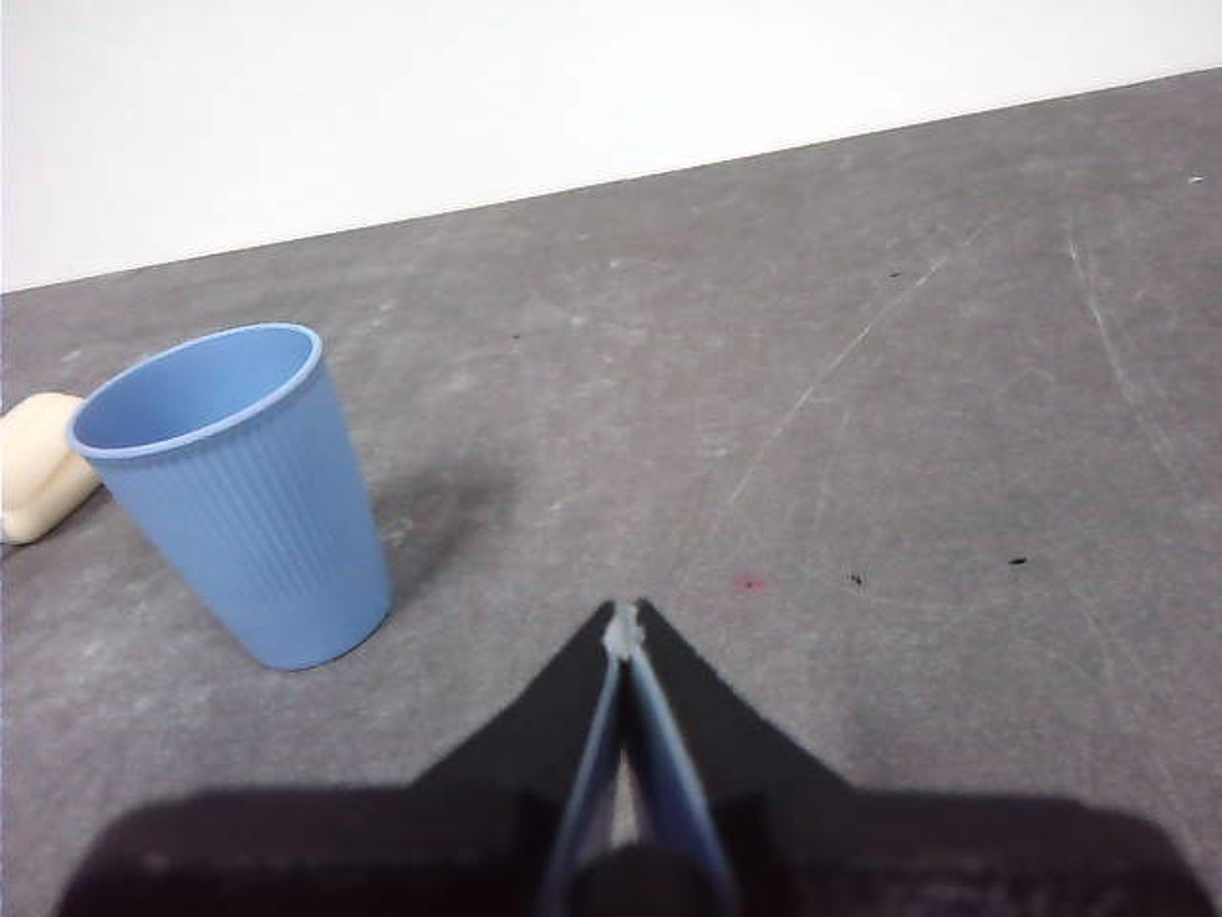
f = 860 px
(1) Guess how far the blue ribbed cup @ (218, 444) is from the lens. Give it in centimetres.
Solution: approximately 25.1 centimetres
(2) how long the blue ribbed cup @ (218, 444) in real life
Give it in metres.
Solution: approximately 0.119 metres
